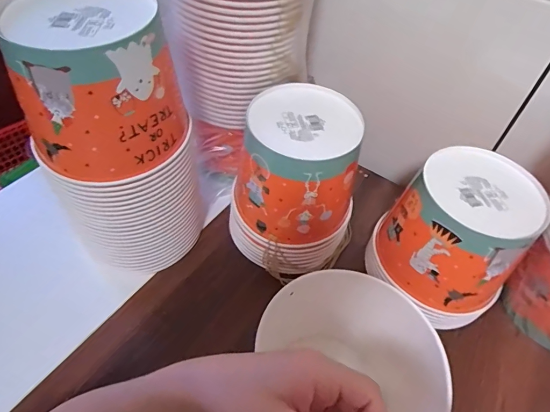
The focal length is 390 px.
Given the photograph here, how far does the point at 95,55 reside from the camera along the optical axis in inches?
11.06

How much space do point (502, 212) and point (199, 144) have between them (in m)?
0.372

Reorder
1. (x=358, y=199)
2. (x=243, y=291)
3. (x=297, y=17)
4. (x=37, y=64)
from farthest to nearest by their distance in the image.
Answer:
(x=358, y=199) > (x=243, y=291) > (x=297, y=17) > (x=37, y=64)

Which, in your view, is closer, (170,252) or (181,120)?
(181,120)

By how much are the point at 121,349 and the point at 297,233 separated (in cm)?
24.2

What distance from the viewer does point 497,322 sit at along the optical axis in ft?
1.679

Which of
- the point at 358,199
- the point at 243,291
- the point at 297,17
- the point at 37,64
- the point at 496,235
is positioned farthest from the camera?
the point at 358,199

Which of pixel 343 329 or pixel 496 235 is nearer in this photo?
pixel 496 235

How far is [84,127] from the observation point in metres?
0.322

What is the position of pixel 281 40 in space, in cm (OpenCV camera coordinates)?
(0.8, -19.2, 43.8)

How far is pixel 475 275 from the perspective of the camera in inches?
16.28

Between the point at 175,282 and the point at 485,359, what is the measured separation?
38.8cm

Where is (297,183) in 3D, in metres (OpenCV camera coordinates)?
(0.023, -0.024, 0.406)

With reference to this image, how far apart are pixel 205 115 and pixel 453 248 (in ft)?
1.086

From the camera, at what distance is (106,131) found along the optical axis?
1.081 ft

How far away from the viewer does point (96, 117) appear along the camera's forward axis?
318 millimetres

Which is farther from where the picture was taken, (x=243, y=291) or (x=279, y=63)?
(x=243, y=291)

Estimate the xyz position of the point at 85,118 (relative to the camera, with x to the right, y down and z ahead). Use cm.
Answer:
(-15.7, -7.2, 31.6)

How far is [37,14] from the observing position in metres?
0.313

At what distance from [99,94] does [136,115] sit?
0.126 ft

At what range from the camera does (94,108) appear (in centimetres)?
31.1

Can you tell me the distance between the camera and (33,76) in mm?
286

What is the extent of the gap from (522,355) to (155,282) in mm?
459
